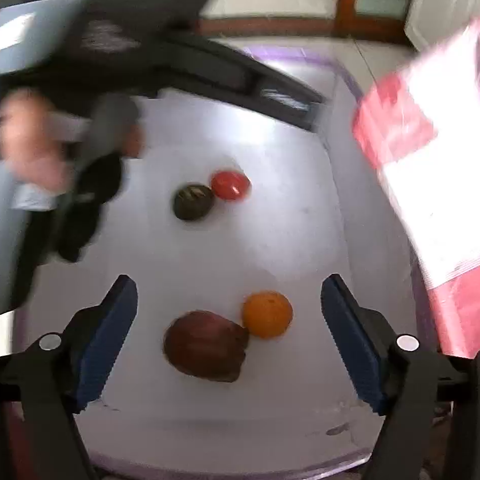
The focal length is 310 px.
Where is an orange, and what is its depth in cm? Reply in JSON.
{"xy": [267, 315], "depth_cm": 25.3}
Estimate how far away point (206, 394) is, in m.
0.228
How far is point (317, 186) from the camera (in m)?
0.325
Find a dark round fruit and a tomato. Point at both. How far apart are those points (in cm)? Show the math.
Dark round fruit: pixel (193, 201), depth: about 31.9 cm
Tomato: pixel (230, 185), depth: about 32.4 cm
Difference across the image: about 4.2 cm
Depth difference = 32.4 - 31.9 = 0.5 cm
Straight-line distance = sqrt(difference across the image^2 + depth difference^2) = sqrt(4.2^2 + 0.5^2) = 4.2 cm
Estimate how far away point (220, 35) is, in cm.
135.2
